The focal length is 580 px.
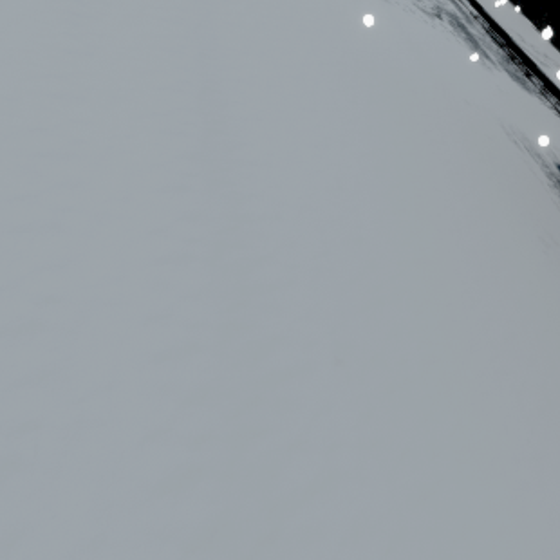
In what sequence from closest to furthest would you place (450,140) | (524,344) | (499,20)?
(524,344) < (450,140) < (499,20)

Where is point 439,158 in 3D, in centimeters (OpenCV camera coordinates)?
(183, -138, 630)

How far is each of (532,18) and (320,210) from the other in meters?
20.7

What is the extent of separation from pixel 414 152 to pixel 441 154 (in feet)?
1.78

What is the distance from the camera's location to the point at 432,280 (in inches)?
169

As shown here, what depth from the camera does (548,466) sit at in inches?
130

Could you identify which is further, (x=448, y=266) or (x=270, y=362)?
(x=448, y=266)

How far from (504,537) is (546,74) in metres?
13.0

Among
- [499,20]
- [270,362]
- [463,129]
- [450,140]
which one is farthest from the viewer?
[499,20]

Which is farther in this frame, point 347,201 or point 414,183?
point 414,183

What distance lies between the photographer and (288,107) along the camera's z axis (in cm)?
537

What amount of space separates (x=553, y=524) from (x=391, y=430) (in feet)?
3.55

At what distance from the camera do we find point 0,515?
2.06 metres

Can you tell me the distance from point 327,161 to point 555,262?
2.73 metres

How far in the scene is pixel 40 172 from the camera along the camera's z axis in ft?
11.0

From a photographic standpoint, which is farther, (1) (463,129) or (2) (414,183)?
(1) (463,129)

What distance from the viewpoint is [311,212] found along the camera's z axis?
4.23m

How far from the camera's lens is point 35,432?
2.32 meters

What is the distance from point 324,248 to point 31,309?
1.89 metres

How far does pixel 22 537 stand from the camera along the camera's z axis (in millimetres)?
2047

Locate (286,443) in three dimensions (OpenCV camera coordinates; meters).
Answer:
(0.05, 0.75, 2.69)

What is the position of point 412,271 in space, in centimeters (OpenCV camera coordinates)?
(102, -6, 426)

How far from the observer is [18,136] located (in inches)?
137
